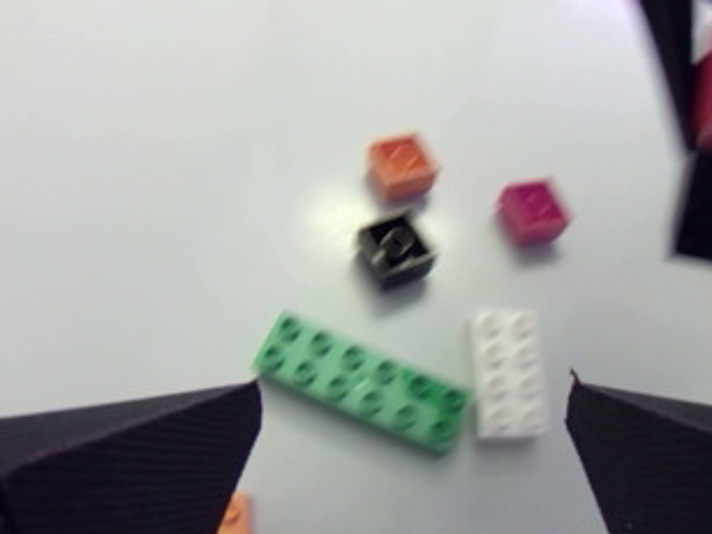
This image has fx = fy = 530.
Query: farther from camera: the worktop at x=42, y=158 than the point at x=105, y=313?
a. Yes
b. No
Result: a.
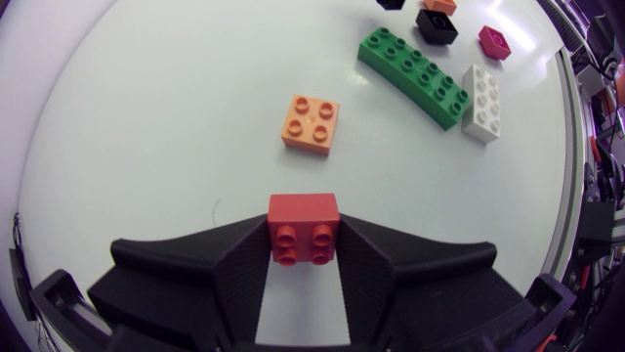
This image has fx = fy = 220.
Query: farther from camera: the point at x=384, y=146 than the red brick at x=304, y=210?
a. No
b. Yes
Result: b.
